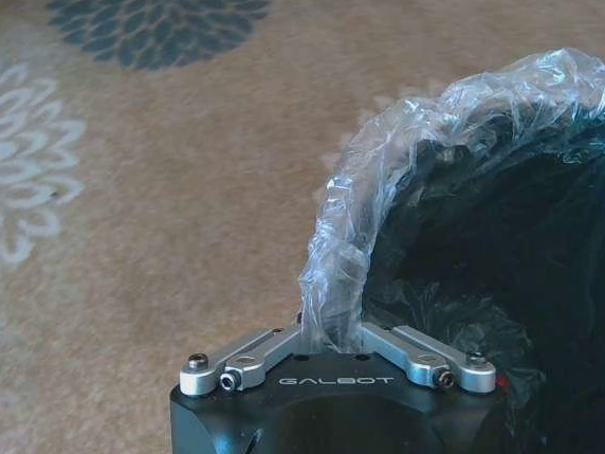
How far apart are pixel (452, 120) and pixel (334, 47) in real space, point to point?
0.552m
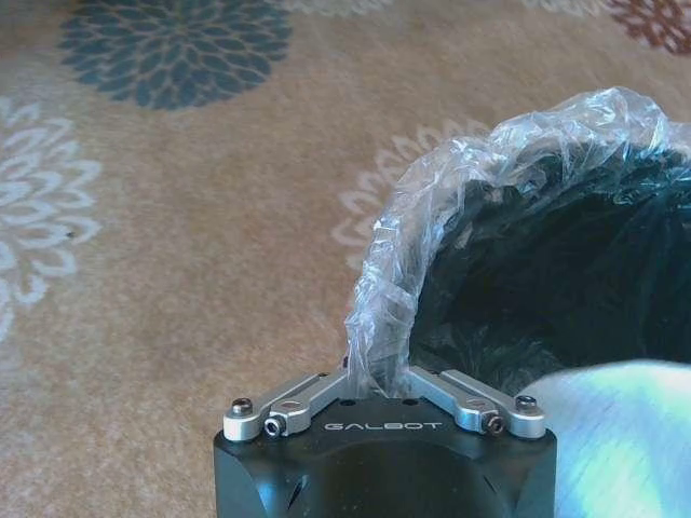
How far apart are pixel (408, 22) and pixel (449, 228) in real space, point to point?
0.752m
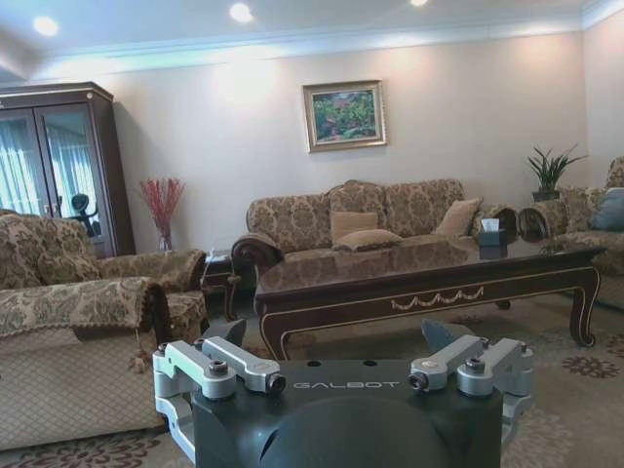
How far apart are pixel (573, 148) and pixel (416, 46) in real space, point to point?
2.017m
